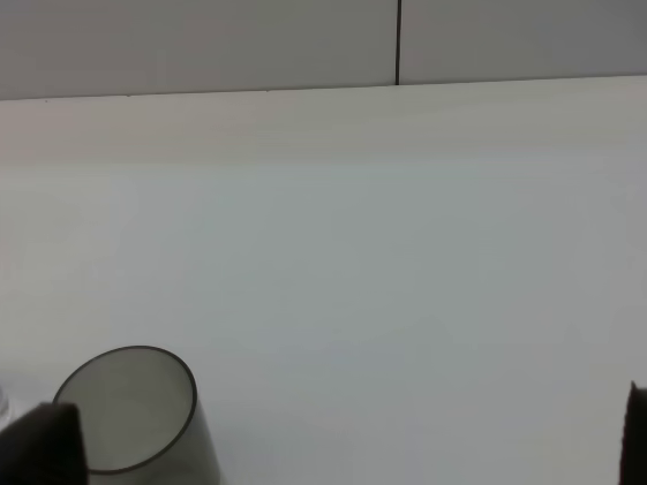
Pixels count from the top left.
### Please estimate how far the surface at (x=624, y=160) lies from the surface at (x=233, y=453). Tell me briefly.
About 40.0 cm, straight-line.

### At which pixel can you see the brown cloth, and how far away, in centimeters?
There isn't a brown cloth in this view.

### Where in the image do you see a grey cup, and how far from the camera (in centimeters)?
(x=136, y=437), 35.6 cm

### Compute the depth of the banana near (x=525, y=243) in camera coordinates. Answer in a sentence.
This image doesn't seem to have a banana in it.

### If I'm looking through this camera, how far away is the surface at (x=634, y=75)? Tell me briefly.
69.7 cm from the camera.

